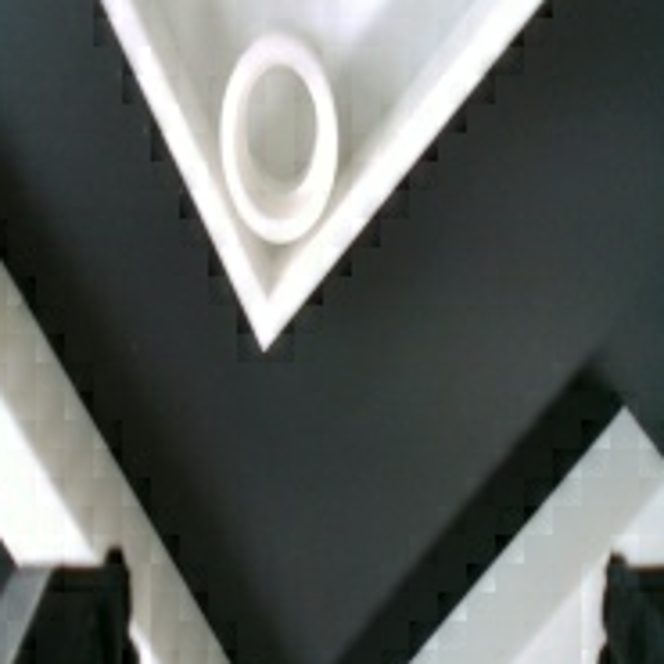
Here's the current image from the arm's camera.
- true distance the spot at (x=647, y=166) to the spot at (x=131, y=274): 17.4 cm.
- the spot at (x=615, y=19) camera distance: 18.1 cm.
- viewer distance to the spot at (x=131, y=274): 18.8 cm.
